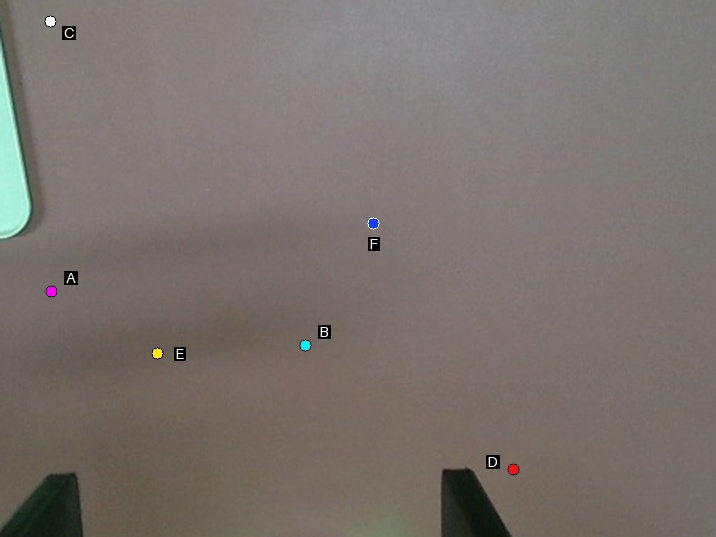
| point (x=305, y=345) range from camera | 67 centimetres. |
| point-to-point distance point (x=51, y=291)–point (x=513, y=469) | 56 centimetres. |
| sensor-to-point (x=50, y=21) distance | 57 centimetres. |
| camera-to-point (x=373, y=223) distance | 65 centimetres. |
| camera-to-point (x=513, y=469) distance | 73 centimetres. |
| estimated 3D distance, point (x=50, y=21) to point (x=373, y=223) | 38 centimetres. |
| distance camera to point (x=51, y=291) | 64 centimetres. |
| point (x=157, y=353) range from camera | 67 centimetres. |
